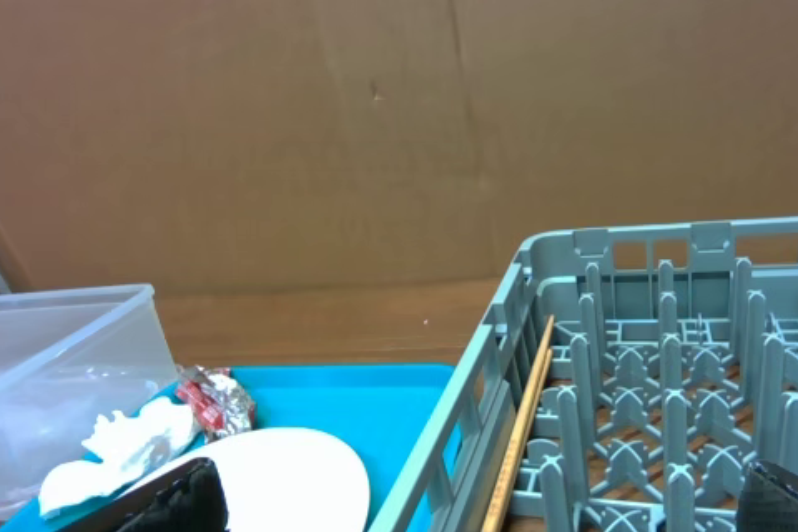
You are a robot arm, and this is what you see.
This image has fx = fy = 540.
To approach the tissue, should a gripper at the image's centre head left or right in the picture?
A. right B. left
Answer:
B. left
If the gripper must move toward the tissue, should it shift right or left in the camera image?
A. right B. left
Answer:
B. left
